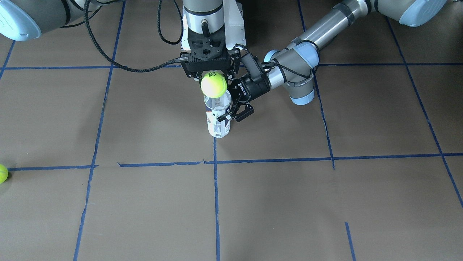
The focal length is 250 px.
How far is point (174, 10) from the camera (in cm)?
111.6
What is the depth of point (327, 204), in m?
0.791
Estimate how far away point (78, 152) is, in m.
0.826
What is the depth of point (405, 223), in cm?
78.0
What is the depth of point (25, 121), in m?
0.861
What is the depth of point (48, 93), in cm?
91.4
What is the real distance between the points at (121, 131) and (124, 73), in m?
0.242
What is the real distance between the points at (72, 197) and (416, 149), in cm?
115.9
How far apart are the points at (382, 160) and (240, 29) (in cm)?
75.2
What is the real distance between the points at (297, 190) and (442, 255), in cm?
46.1
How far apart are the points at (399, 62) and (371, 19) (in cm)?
24.8
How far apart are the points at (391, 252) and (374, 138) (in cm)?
37.0
